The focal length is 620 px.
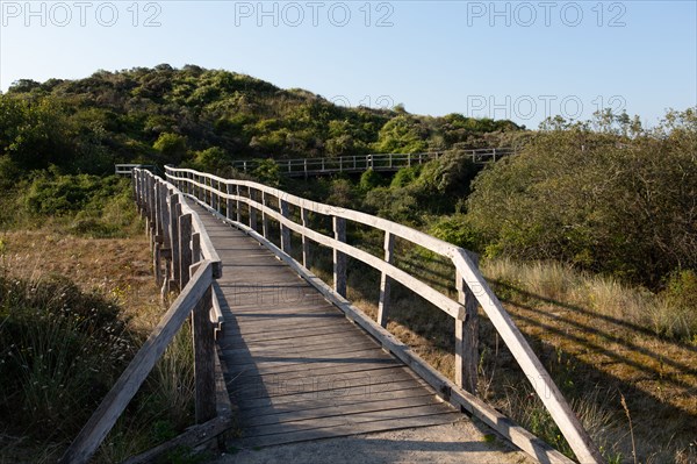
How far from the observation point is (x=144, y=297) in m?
10.1

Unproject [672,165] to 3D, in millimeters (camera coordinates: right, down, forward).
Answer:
(5583, -1143, 10727)

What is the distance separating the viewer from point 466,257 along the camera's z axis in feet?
13.5

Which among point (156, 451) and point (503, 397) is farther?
point (503, 397)

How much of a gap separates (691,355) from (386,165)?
3168 cm

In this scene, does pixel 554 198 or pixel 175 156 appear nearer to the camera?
pixel 554 198

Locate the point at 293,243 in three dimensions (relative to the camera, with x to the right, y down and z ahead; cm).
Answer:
(-146, 31, 1647)

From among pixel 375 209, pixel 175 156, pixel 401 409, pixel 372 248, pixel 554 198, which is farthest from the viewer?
pixel 175 156

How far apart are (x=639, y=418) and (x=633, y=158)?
566 centimetres

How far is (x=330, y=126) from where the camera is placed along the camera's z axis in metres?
49.9

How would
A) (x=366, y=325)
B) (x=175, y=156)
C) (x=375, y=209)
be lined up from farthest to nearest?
(x=175, y=156) → (x=375, y=209) → (x=366, y=325)

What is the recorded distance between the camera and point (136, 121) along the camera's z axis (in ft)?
130

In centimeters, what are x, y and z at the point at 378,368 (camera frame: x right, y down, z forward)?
(24, 108, 494)

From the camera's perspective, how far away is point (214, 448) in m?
3.57

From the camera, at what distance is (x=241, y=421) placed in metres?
3.95

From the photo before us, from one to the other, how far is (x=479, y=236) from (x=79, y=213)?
1319 cm

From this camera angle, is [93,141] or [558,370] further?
[93,141]

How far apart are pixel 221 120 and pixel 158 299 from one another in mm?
39807

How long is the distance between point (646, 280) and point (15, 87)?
49.2m

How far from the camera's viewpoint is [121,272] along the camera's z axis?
12273 millimetres

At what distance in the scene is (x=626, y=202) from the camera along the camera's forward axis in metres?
11.1

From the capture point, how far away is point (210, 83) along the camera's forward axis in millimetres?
58469

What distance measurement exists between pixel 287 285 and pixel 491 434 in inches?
175
